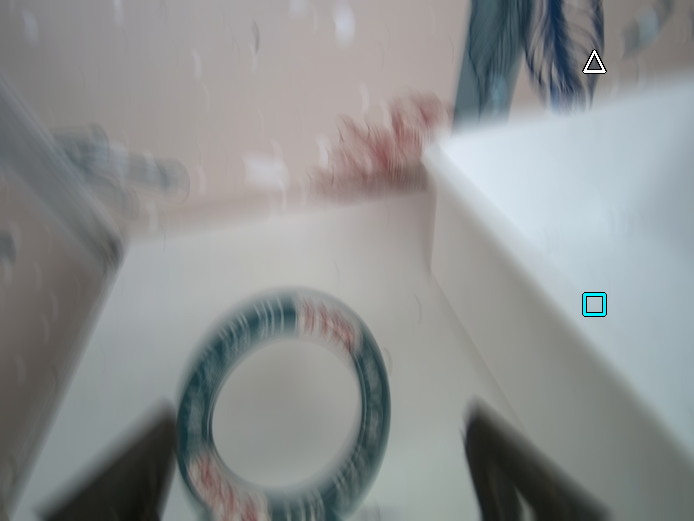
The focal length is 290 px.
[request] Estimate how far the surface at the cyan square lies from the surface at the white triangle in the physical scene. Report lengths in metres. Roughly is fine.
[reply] Roughly 0.33 m
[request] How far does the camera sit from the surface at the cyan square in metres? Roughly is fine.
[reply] Roughly 0.32 m
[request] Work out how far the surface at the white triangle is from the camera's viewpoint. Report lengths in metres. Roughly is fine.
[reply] Roughly 0.43 m
